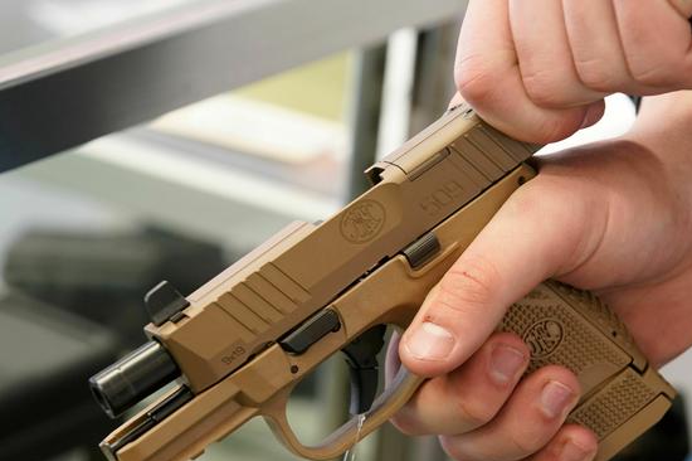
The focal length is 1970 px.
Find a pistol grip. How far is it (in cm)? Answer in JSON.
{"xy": [593, 362], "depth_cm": 62.6}
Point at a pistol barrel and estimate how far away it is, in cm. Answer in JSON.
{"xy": [133, 378], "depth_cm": 53.0}
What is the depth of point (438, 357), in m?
0.567
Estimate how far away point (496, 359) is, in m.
0.597
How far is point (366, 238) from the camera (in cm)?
57.2
